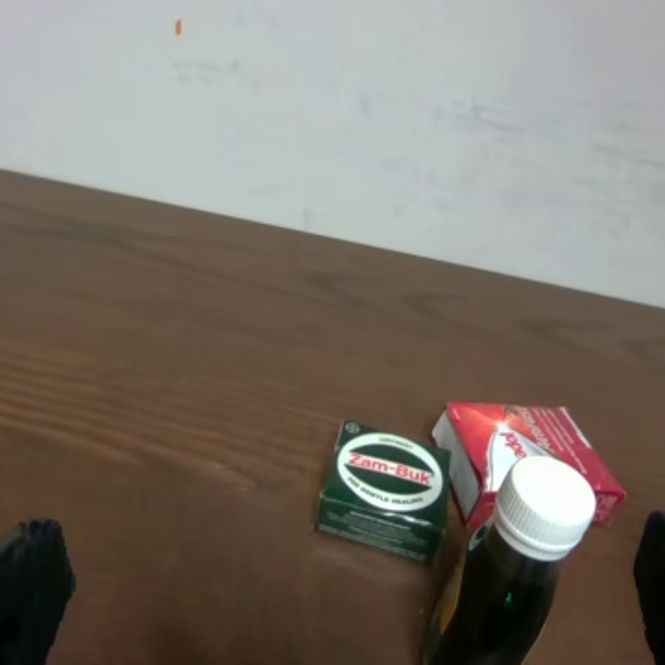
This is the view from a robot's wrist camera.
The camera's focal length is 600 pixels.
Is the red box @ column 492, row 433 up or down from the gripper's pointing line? down
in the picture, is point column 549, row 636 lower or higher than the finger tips lower
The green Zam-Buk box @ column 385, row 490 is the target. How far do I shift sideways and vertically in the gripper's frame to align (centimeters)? 2cm right and 13cm down
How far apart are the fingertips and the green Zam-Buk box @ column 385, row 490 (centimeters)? 21cm
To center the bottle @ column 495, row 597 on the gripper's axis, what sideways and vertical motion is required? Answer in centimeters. 5cm right and 10cm down
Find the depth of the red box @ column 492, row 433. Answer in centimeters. 34cm
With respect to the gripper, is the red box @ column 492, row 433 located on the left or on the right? right
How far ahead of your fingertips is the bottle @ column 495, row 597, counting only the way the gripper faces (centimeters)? 7cm
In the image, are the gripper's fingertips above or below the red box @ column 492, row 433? below
